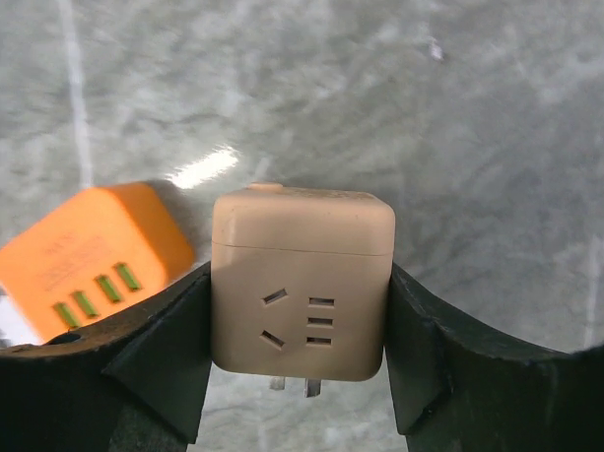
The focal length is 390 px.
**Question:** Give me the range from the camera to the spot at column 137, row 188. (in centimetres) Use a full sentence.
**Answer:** The range from the camera to the spot at column 137, row 188 is 16.5 cm.

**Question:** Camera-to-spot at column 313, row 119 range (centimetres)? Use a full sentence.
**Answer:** The distance between the lens and the spot at column 313, row 119 is 16.6 cm.

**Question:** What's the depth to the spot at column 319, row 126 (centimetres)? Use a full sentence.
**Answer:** In camera coordinates, the spot at column 319, row 126 has a depth of 16.7 cm.

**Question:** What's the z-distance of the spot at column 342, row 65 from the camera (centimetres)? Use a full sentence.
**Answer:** Looking through the camera, the spot at column 342, row 65 is about 16.2 cm away.

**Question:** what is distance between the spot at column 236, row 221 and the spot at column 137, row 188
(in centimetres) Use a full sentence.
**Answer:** In the real scene, the spot at column 236, row 221 and the spot at column 137, row 188 are separated by 6.9 cm, point to point.

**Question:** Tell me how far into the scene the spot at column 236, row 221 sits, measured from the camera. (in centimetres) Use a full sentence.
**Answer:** The camera sees the spot at column 236, row 221 at a depth of 11.8 cm.

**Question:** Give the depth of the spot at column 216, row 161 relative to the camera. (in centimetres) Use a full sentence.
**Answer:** The spot at column 216, row 161 appears at a camera distance of 17.3 cm.

